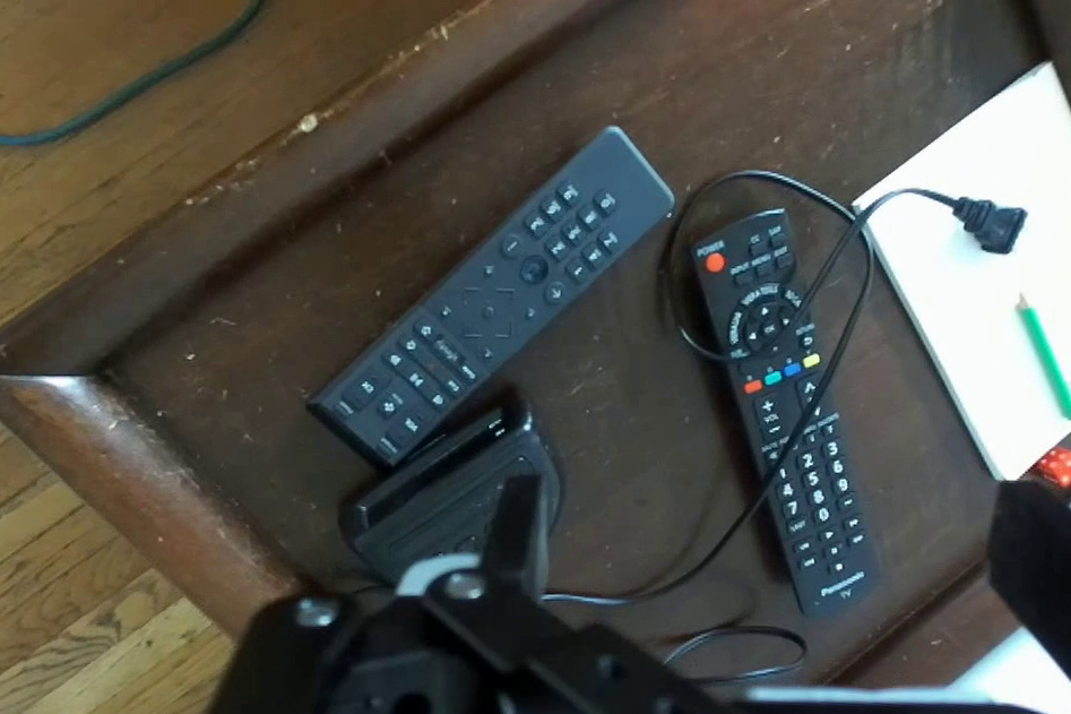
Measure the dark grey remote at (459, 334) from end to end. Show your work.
Actual size ≈ 17.6 cm
Opposite edges: (345, 440), (646, 162)
Size in pixels = sqrt((646 - 345)^2 + (440 - 162)^2) = 410 px
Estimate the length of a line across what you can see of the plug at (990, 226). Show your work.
Actual size ≈ 3.2 cm
Opposite edges: (958, 218), (1018, 233)
Size in pixels = sqrt((1018 - 958)^2 + (233 - 218)^2) = 62 px
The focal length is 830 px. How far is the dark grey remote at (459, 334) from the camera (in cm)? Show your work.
Depth = focal length * actual size / size in pixels = 830 * 17.6 / 410 = 35.6 cm
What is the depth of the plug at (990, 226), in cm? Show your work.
Depth = focal length * actual size / size in pixels = 830 * 3.2 / 62 = 42.8 cm
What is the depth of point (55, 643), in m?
1.036
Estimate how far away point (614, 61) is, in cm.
36.5
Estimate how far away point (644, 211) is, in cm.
35.9
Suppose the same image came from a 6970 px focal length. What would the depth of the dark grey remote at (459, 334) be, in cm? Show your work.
Depth = focal length * actual size / size in pixels = 6970 * 17.6 / 410 = 299.2 cm
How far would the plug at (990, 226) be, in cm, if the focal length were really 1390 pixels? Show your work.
Depth = focal length * actual size / size in pixels = 1390 * 3.2 / 62 = 71.7 cm
